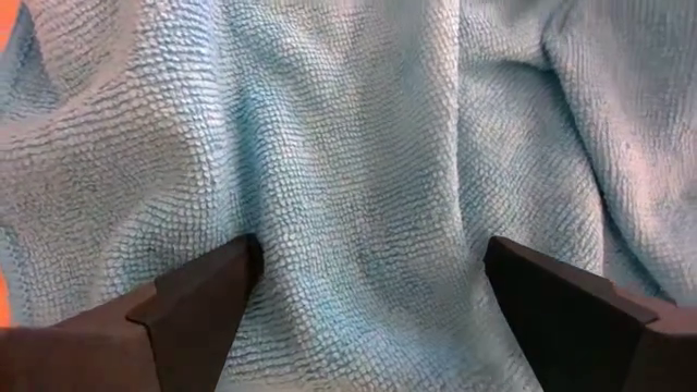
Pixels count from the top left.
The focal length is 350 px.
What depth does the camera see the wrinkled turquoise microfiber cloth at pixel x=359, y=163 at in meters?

0.112

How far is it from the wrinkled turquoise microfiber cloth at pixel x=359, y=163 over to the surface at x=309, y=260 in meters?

0.033

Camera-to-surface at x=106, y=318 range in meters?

0.060

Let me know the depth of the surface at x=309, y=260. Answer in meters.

0.103

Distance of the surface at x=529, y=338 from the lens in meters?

0.088

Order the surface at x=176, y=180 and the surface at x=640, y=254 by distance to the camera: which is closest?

surface at x=176, y=180

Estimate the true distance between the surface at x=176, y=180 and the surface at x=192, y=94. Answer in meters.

0.023

